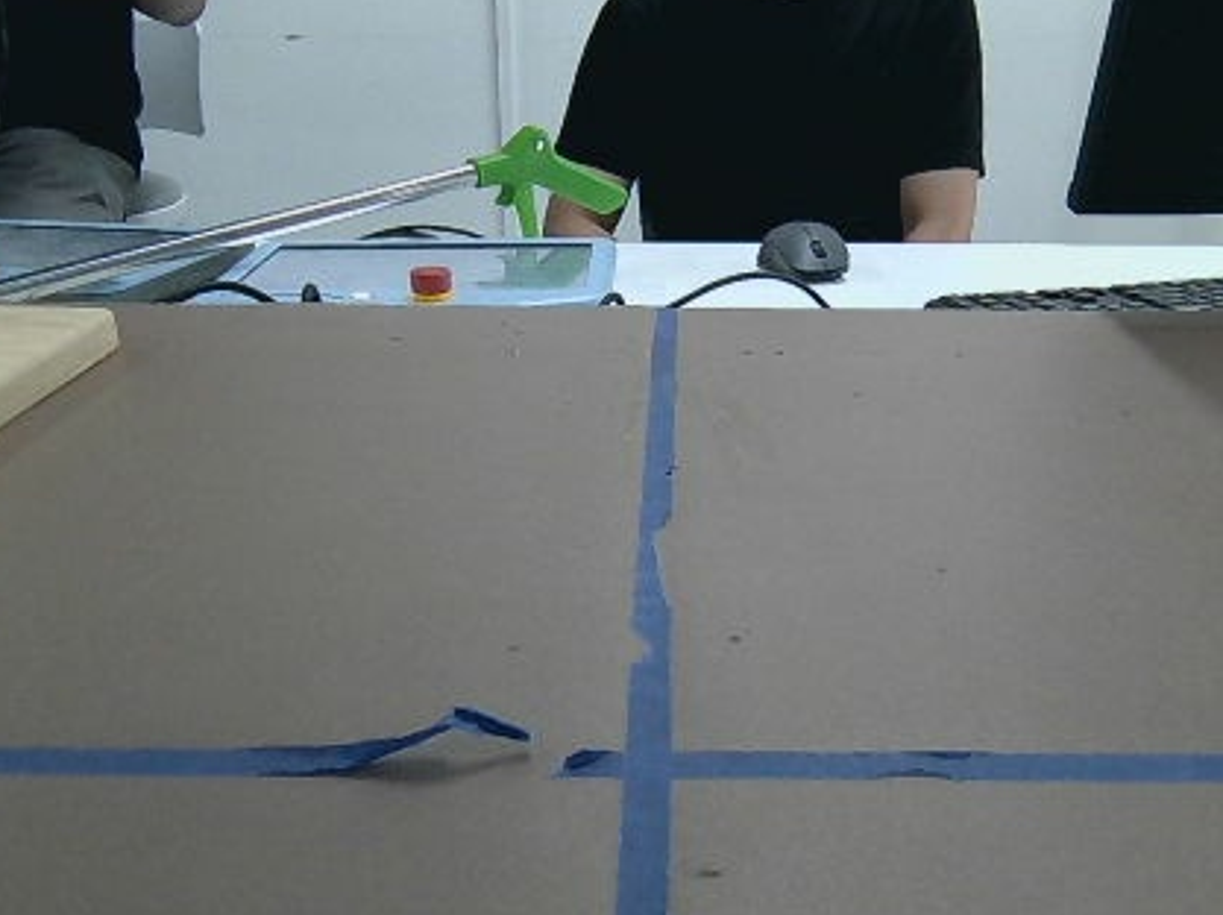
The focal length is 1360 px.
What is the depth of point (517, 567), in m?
0.381
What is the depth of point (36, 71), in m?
1.457
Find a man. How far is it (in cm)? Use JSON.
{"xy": [778, 77], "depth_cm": 153.8}
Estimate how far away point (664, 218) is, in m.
1.619
